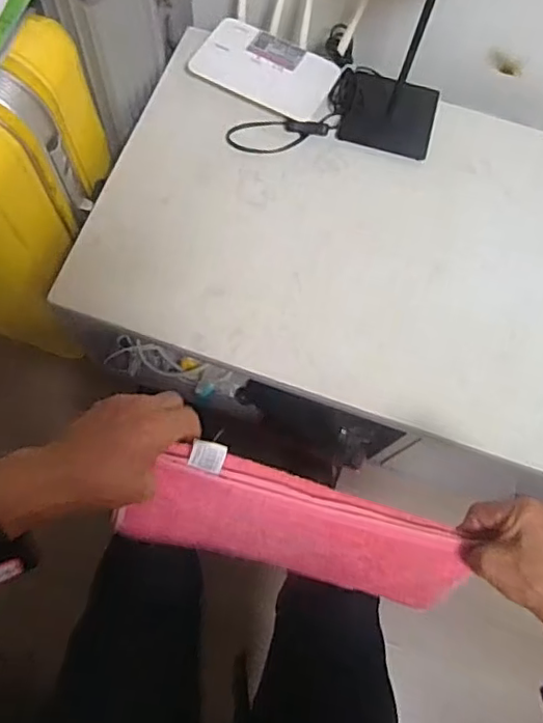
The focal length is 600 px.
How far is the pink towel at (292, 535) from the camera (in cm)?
57.3
